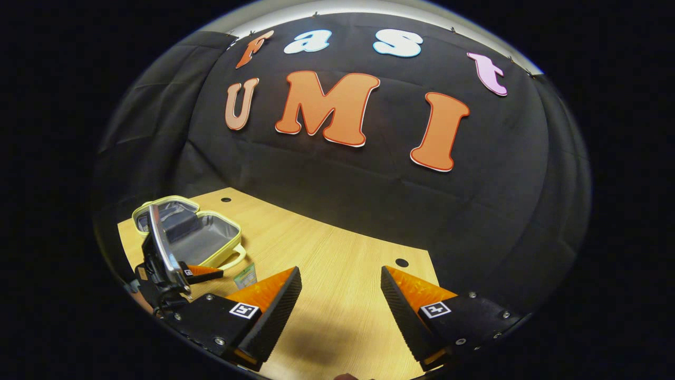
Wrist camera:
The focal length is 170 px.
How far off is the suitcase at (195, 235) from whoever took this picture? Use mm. 416 mm
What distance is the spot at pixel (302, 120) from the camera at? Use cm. 54.6 cm
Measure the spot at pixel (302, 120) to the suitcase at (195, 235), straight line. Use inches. 22.7 in
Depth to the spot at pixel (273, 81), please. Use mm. 504 mm
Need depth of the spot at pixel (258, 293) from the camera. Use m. 0.093 m
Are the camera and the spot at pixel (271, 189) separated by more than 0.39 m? yes
